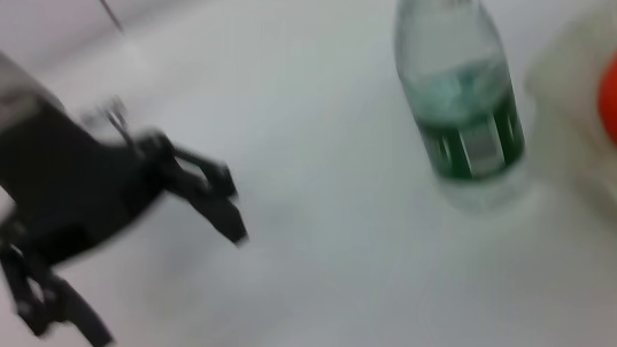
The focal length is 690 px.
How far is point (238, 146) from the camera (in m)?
0.559
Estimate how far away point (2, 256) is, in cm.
34.1
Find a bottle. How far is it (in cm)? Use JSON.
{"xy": [450, 56], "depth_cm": 35.9}
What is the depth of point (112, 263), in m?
0.499
